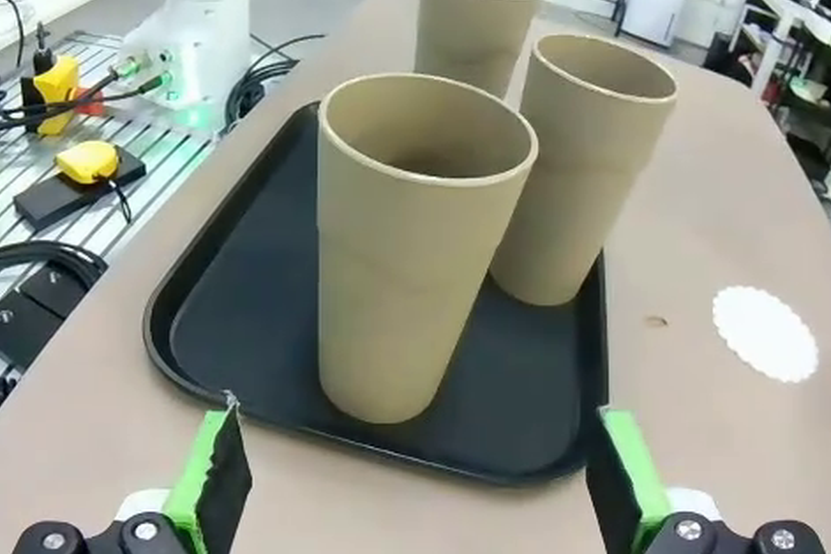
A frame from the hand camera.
**Would the tray at <232, 313> mostly fit inside a crop of the image's left half?
A. yes
B. no**
A

**Suppose the planner mirrors the frame horizontally. Which side, right or left, holds the white lacy coaster at <761, 330>?
A. left
B. right**
A

